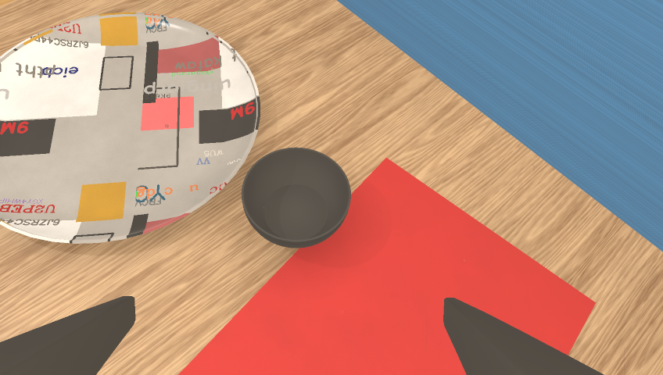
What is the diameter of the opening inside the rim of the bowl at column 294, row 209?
8.1 centimeters
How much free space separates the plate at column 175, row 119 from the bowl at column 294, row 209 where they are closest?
1.9 centimeters
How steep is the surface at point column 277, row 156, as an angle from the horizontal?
84 deg
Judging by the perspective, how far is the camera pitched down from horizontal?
59 deg
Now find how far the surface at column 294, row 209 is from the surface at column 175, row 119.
14.5 centimeters
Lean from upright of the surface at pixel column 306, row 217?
90 deg
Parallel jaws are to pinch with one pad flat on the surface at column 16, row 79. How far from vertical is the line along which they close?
21 deg
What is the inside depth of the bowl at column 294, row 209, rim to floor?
3.2 centimeters
